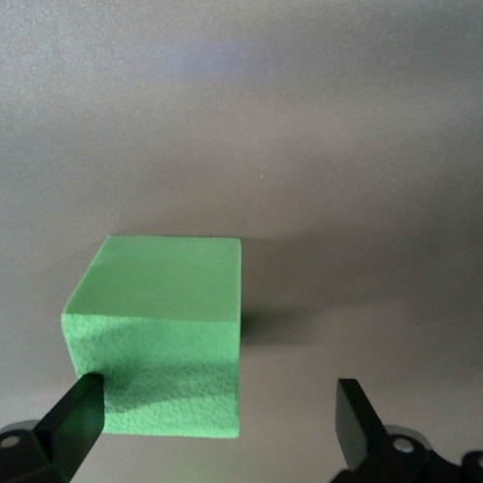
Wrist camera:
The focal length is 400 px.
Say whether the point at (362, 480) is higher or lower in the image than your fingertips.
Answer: lower
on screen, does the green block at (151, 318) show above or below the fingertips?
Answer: above
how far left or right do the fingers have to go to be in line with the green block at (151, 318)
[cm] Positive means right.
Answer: -2.0
